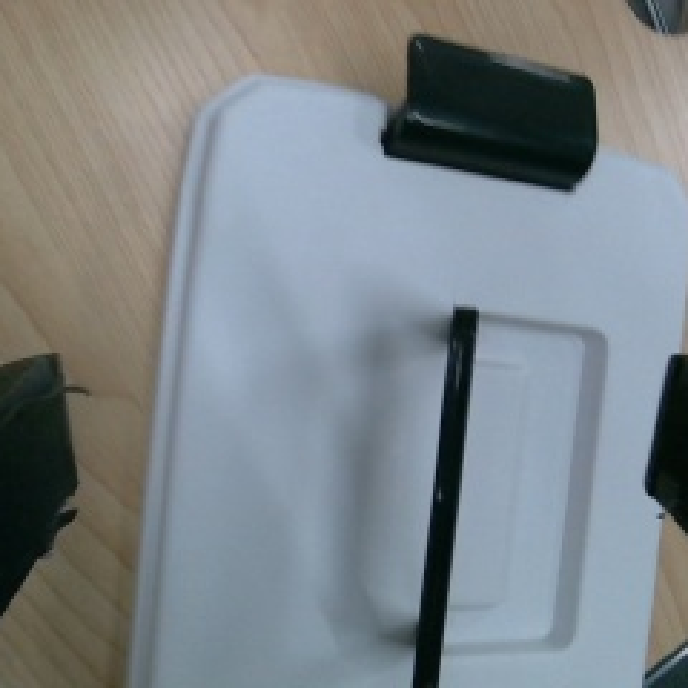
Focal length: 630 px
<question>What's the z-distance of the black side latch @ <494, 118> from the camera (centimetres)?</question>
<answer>18.5</answer>
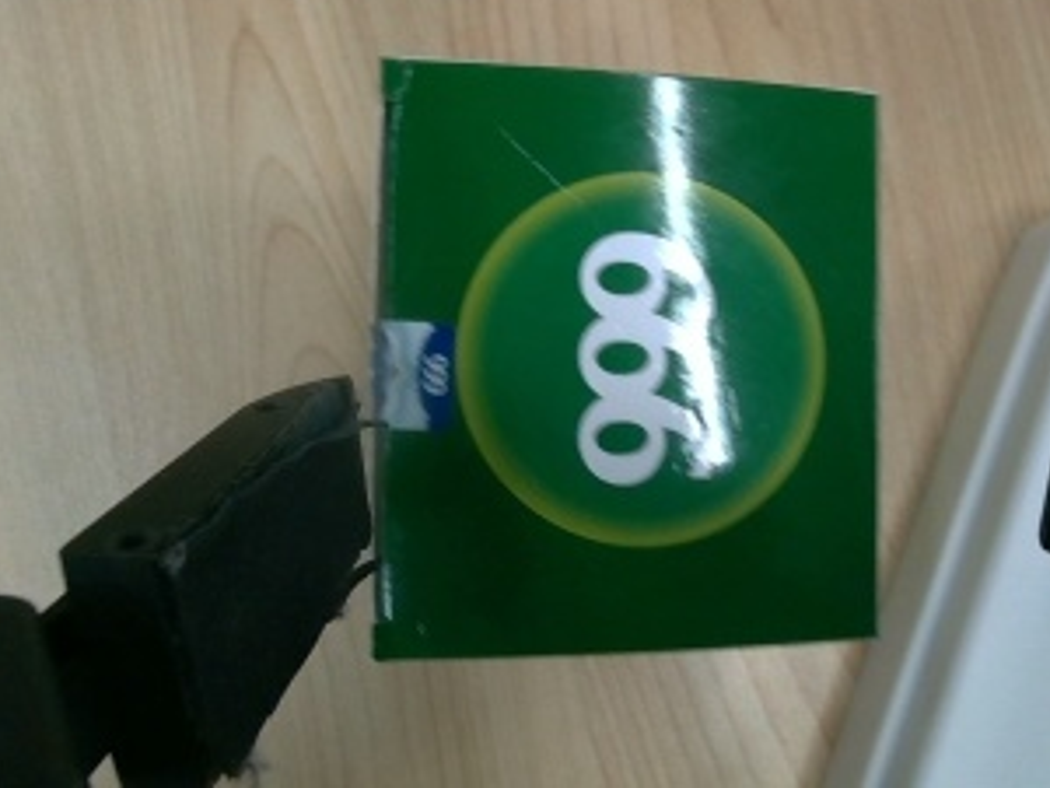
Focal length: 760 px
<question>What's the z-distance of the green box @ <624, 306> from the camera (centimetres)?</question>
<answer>10.9</answer>
